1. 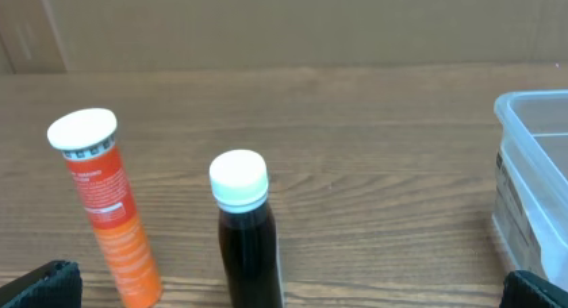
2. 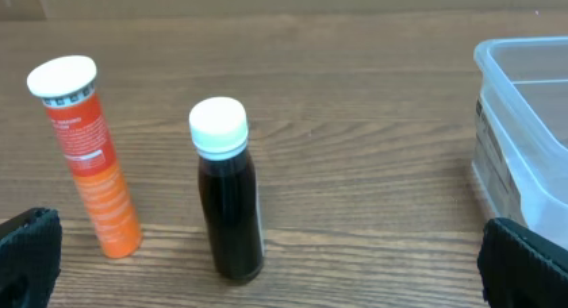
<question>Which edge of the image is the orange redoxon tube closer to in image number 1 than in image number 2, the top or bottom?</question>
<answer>Bottom.</answer>
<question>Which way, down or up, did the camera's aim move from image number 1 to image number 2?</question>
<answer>Down.</answer>
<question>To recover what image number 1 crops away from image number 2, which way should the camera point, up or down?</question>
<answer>Down.</answer>
